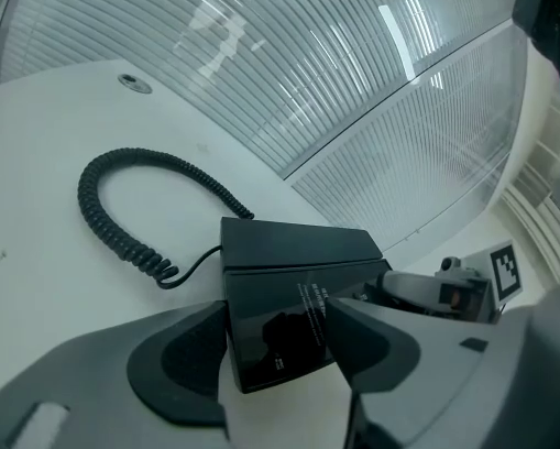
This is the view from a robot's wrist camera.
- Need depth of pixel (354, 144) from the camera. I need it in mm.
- 493 millimeters
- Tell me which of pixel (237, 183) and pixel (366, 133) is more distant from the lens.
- pixel (366, 133)
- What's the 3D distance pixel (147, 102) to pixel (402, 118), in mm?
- 691 millimeters
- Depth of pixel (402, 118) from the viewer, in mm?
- 433 millimeters
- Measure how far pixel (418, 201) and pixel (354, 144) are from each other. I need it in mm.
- 668 millimeters
